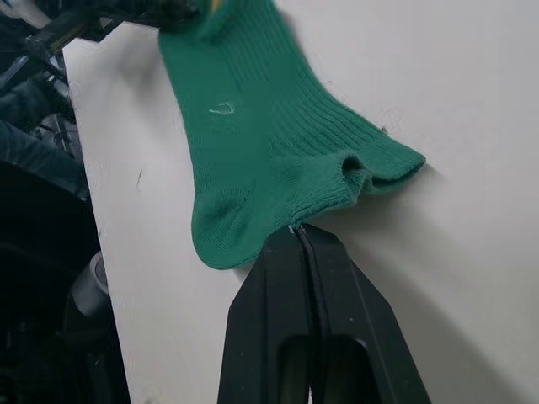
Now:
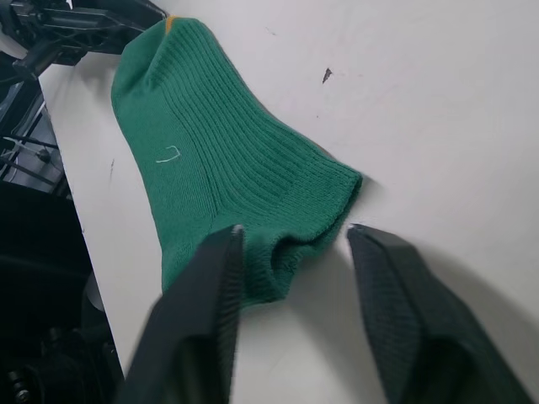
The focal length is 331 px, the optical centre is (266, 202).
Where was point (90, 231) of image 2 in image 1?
[107, 240]
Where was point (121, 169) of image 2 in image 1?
[150, 182]
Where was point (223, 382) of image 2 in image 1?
on the gripper
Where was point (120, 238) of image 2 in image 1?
[141, 254]
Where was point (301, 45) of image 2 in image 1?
[362, 101]
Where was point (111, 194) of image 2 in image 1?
[135, 206]
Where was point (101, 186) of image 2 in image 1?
[125, 195]
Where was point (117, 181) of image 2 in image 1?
[144, 194]
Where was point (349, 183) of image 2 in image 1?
moved
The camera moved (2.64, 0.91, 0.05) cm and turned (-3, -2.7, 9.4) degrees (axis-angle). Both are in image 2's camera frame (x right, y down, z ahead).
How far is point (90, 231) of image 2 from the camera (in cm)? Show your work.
Match in image 1: (107, 240)
Lens distortion: small
Corrected for the turn = (107, 240) rotated by (3, 2.7, -9.4) degrees = (133, 245)
Disparity in x = 133 - 90 = 43 px
Pixels from centre = 133 - 266 = -133 px
Depth = (focal length * move right - pixels from centre * move ahead) / disparity = (331 * 2.64 - (-133) * 0.05) / 43 = (873.84 - (-6.65)) / 43 = 880.49 / 43 = 20.5 cm
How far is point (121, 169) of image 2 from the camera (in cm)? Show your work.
Match in image 1: (150, 182)
Lens distortion: small
Corrected for the turn = (150, 182) rotated by (3, 2.7, -9.4) degrees = (164, 183)
Disparity in x = 164 - 121 = 43 px
Pixels from centre = 164 - 266 = -102 px
Depth = (focal length * move right - pixels from centre * move ahead) / disparity = (331 * 2.64 - (-102) * 0.05) / 43 = (873.84 - (-5.1)) / 43 = 878.94 / 43 = 20.4 cm
